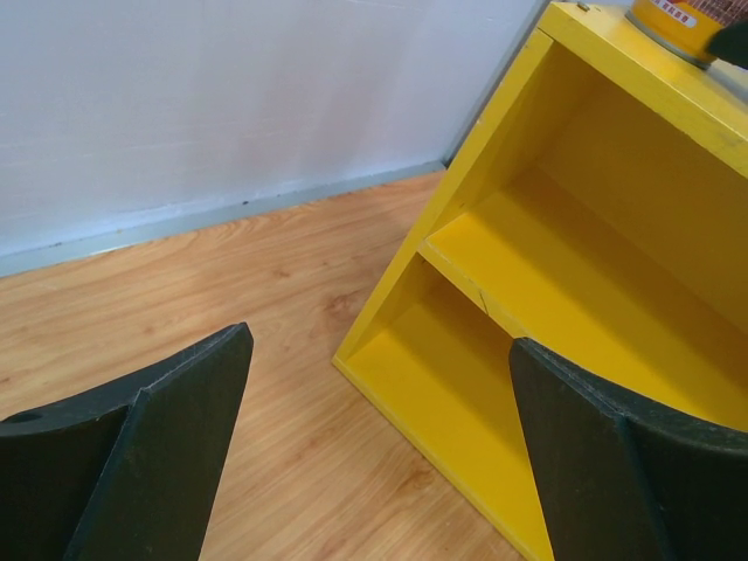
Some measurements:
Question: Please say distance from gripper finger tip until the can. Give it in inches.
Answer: Roughly 11 inches.

